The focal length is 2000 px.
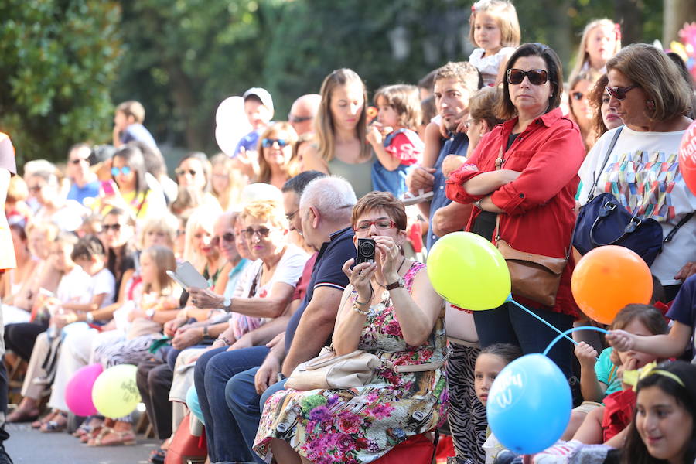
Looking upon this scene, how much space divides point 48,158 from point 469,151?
21.2 m

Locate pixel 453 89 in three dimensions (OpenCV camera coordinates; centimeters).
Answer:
(61, -82, 1152)

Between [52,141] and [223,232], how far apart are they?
1761cm

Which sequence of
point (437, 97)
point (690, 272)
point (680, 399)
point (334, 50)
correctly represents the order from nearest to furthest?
point (680, 399)
point (690, 272)
point (437, 97)
point (334, 50)

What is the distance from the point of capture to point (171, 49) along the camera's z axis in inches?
2192

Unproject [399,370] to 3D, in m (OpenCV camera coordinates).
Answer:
(0.24, 0.64, 9.17)

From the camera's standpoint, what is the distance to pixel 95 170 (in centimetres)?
2256

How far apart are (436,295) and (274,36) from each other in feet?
145

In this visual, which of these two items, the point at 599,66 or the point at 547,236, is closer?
the point at 547,236

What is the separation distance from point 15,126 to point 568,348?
21826mm

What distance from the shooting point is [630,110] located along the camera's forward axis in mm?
8641

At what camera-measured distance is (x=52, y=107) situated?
30922mm

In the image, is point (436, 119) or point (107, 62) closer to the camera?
point (436, 119)

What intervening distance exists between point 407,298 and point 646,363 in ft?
5.12

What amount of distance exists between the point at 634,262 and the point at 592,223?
845 millimetres

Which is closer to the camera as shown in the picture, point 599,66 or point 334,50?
point 599,66

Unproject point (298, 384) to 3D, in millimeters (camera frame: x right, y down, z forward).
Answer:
(-231, 718, 9406)

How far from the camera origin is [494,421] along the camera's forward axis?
7.10 m

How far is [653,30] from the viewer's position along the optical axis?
44219 millimetres

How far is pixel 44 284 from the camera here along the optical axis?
18234 mm

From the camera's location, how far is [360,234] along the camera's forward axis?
9.30 metres

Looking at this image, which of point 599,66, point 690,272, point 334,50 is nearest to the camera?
point 690,272

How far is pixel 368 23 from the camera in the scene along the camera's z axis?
47844mm
